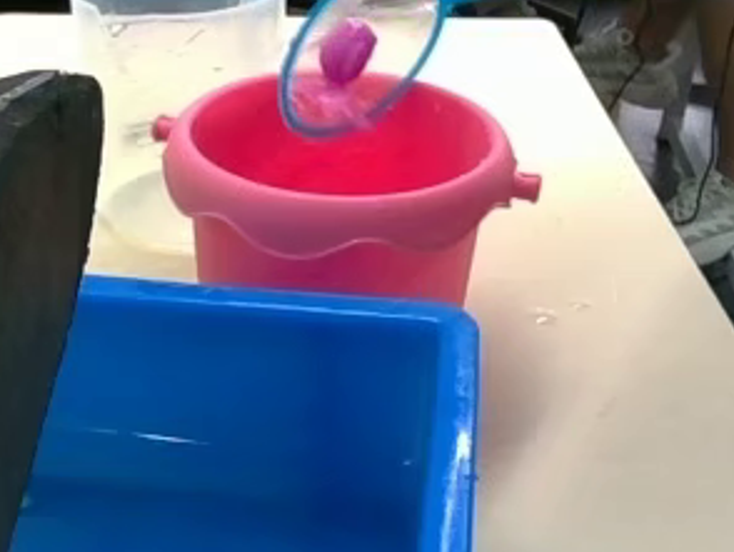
* **greater camera distance (point (71, 88), the purple-pink fish at (345, 46)):** the purple-pink fish at (345, 46)
* **point (610, 510) depth value:** 31.6 cm
* **point (225, 256) z-depth:** 30.8 cm
* **lens-to-point (235, 271) distance:** 30.8 cm
* **camera range to point (193, 305):** 28.4 cm
* **the purple-pink fish at (345, 46) → point (193, 305) length:** 11.7 cm
* **point (408, 418) distance to camera:** 29.0 cm
